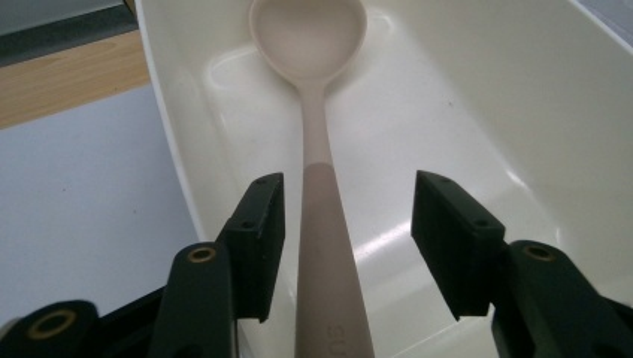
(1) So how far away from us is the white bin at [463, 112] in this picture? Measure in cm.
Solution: 24.5 cm
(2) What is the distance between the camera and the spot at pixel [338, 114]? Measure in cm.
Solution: 24.6 cm
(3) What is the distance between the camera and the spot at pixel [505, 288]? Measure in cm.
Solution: 6.7 cm
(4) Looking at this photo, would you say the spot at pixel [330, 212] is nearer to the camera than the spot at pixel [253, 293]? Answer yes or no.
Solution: no
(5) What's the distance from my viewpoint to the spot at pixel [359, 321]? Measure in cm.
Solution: 7.8 cm
